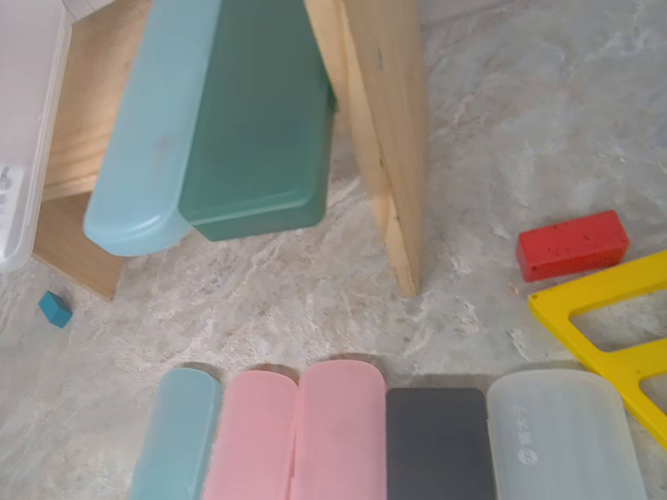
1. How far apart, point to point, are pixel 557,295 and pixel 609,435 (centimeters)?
around 9.6 centimeters
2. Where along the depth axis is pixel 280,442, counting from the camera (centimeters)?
around 35.8 centimeters
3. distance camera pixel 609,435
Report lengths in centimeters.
around 31.2 centimeters
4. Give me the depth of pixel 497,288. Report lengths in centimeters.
around 39.1 centimeters
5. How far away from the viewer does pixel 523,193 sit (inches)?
around 16.7 inches
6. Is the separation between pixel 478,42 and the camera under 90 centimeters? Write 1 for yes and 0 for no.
1
